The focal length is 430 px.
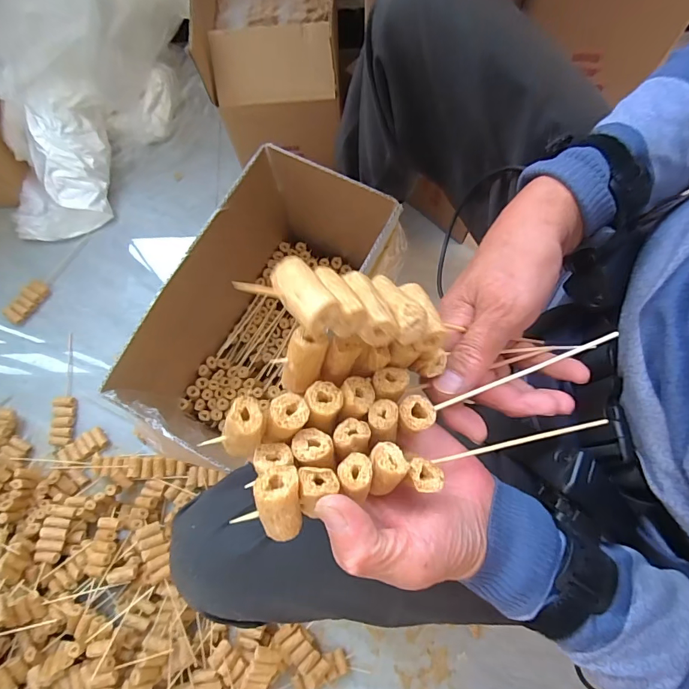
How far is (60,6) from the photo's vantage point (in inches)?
29.03

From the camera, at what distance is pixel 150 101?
0.924 m

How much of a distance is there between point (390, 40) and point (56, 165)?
742 mm

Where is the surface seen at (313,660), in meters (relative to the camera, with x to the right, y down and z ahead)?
(-0.049, 0.499, 0.639)

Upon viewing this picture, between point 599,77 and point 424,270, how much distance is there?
1.286ft

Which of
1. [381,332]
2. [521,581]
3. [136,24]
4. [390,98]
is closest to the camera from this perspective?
[381,332]

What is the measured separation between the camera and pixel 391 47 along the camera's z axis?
0.404 meters

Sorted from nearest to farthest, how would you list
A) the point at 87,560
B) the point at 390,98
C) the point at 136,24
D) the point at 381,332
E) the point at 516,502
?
the point at 381,332 < the point at 516,502 < the point at 390,98 < the point at 87,560 < the point at 136,24

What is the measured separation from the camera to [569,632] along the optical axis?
234 millimetres

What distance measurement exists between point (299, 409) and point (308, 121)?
658 millimetres

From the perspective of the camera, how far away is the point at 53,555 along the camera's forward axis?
2.220 ft

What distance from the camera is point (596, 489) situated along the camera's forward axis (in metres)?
0.262

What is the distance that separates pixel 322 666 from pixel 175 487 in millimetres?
380

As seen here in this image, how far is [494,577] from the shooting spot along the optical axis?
231 mm

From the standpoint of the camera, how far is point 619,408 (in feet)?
0.922

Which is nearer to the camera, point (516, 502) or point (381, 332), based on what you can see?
point (381, 332)

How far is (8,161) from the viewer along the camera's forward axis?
83.8 cm

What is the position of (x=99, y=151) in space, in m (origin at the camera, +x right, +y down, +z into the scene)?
(-0.487, -0.379, 0.871)

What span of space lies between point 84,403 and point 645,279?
87.6 centimetres

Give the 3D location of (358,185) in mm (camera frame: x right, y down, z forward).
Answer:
(18, -195, 544)

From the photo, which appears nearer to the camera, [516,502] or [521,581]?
[521,581]

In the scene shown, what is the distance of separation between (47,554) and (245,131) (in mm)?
773
